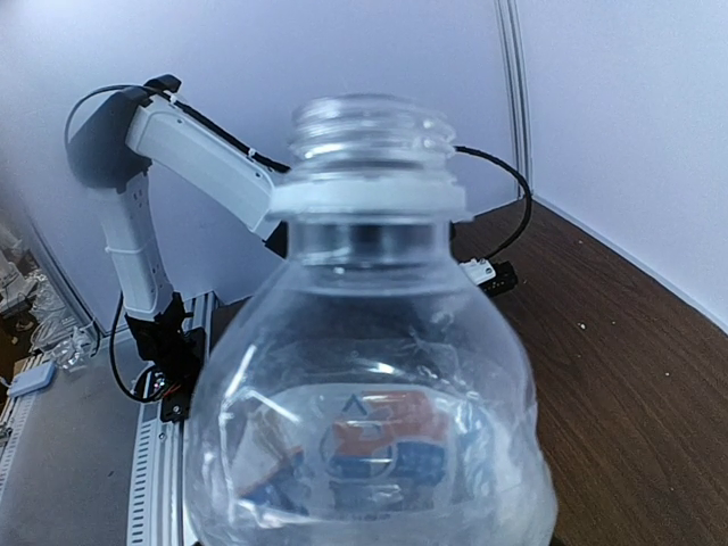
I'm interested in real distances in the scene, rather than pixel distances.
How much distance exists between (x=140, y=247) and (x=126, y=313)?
0.375ft

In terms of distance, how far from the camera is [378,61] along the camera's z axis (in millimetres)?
615

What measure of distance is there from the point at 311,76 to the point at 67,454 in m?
0.753

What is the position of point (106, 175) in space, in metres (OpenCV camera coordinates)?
(-0.278, -0.100, 0.335)

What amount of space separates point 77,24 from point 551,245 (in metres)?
0.901

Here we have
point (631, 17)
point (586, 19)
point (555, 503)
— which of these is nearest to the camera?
point (555, 503)

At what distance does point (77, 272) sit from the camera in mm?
612

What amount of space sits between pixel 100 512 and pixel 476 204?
89.0 centimetres

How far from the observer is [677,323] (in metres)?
0.419

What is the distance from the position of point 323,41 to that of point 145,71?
0.996ft

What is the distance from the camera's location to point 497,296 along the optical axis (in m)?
0.559

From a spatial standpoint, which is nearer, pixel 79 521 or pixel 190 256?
pixel 79 521

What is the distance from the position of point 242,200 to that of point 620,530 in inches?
19.10

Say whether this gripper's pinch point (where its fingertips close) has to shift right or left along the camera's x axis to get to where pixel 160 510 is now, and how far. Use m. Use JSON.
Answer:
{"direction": "left", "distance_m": 0.257}

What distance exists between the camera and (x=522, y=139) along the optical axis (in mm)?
761

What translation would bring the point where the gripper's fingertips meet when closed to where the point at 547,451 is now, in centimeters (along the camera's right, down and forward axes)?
(18.6, 13.5, 25.5)

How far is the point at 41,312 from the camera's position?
30.92 inches

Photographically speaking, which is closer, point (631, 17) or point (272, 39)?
point (631, 17)

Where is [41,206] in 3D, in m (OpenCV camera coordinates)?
(-0.607, -0.119, 0.528)

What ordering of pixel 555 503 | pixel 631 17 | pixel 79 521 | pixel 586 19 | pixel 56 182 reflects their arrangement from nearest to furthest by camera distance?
pixel 555 503, pixel 79 521, pixel 631 17, pixel 586 19, pixel 56 182

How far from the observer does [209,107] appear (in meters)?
0.566

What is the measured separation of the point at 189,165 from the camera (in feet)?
1.109

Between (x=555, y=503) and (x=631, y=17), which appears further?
(x=631, y=17)

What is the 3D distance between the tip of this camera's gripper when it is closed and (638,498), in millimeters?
359

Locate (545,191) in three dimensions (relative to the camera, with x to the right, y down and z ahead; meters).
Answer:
(0.382, -0.172, 0.769)

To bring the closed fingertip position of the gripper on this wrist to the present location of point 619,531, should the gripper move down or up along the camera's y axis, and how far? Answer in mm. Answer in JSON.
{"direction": "down", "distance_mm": 190}

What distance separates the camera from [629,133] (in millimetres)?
487
